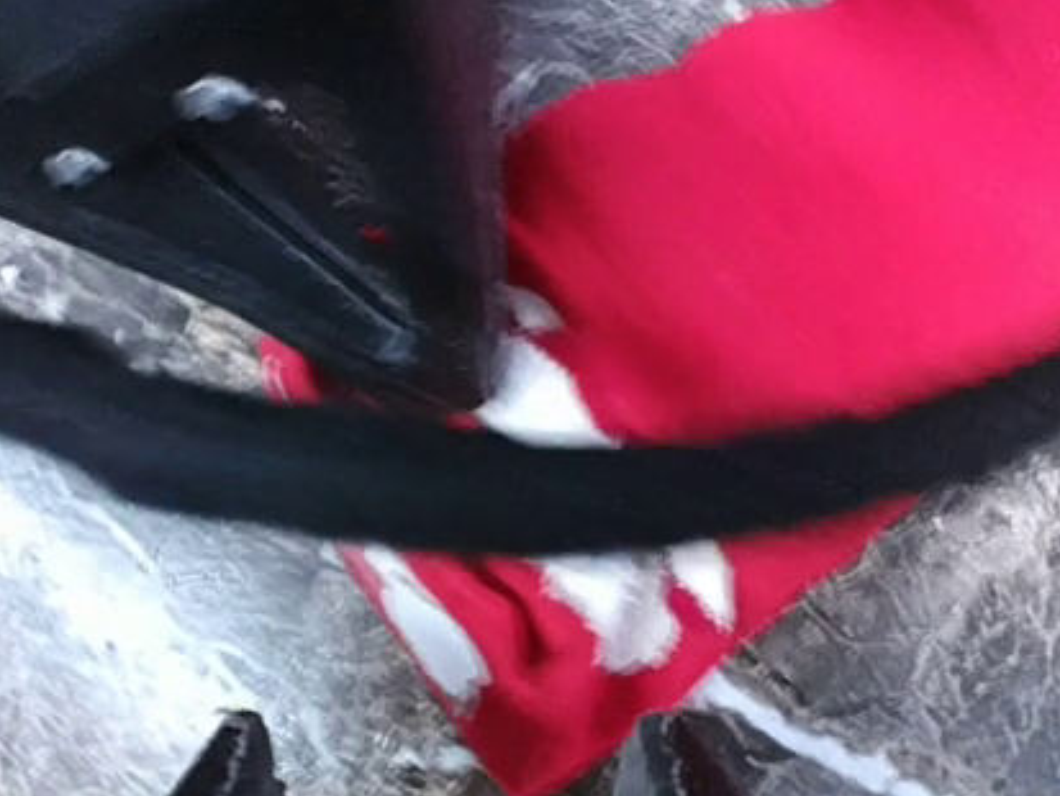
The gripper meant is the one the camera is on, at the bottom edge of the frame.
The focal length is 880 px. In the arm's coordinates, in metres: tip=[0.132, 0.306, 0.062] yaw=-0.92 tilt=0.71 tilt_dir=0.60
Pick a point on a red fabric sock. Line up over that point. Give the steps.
Red fabric sock: pixel (891, 191)
Going straight down, the gripper lands at: (443, 701)
Error right in the picture ≈ 0.074 m
Error up in the picture ≈ 0.078 m
Picture right, in the arm's axes = (cos(yaw), sin(yaw)) = (cos(-0.92), sin(-0.92)) = (0.606, -0.796)
Picture up, in the arm's axes = (-sin(yaw), cos(yaw)) = (0.796, 0.606)
Move = error right × picture right + error up × picture up = 0.074 × (0.606, -0.796) + 0.078 × (0.796, 0.606) = (0.107, -0.012) m
Target = tip + move = (0.132, 0.306) + (0.107, -0.012) = (0.239, 0.294) m
Length of the move = √(0.107² + (-0.012)²) = 0.108 m
Lined up already (within 0.02 m)? 0.108 ≥ 0.02, so no
